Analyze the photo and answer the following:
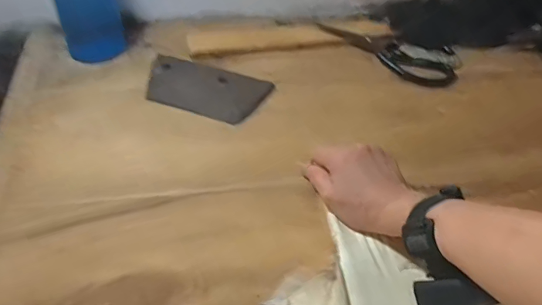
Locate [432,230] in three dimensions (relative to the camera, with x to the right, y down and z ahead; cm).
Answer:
(13.6, 6.6, 38.3)

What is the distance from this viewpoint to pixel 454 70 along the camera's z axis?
2.235 feet

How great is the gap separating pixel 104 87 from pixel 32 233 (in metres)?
0.227

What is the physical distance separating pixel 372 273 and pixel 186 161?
0.246 m

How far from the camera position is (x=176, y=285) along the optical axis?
42.9cm

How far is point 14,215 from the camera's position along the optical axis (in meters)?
0.469

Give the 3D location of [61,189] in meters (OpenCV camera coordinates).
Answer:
(-0.229, 0.040, 0.495)

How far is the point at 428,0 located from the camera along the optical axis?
2.415ft

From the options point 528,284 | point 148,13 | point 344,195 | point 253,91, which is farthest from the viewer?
point 148,13

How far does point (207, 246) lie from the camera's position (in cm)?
46.2

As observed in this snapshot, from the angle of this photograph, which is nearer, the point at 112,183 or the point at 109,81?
the point at 112,183

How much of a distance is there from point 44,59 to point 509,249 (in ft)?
2.026

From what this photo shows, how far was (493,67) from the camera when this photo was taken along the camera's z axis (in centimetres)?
68.4

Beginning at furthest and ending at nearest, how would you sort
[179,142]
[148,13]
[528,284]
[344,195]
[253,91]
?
[148,13] > [253,91] > [179,142] > [344,195] > [528,284]

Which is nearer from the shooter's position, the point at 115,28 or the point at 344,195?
the point at 344,195

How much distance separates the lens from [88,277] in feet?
1.416

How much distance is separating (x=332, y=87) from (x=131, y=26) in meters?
0.338

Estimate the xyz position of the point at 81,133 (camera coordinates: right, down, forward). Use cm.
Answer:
(-23.0, -2.3, 55.0)

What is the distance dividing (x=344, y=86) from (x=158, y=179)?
0.288m

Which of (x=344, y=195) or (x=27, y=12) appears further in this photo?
(x=27, y=12)

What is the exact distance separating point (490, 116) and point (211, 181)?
388 millimetres

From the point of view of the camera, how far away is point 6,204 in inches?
18.87

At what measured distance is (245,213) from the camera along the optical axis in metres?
0.493
